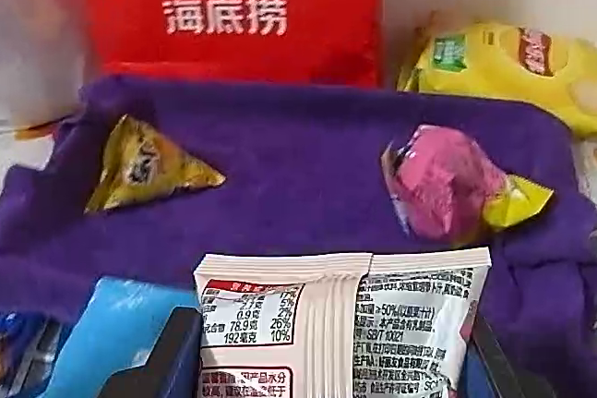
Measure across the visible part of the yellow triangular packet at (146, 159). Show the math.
Physical size ≈ 5.4 cm
Edge pixels: (137, 120), (156, 200)
Apparent size = √((156 − 137)² + (200 − 120)²) = 82 px
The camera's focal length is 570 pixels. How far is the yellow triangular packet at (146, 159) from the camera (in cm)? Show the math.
Distance = focal length × physical size ÷ apparent size = 570 × 5.4 ÷ 82 = 37.5 cm
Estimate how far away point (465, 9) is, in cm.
47.8
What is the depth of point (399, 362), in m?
0.101
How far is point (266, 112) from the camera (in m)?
0.426
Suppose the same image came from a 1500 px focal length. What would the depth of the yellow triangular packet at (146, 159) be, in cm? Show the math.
Distance = focal length × physical size ÷ apparent size = 1500 × 5.4 ÷ 82 = 98.8 cm
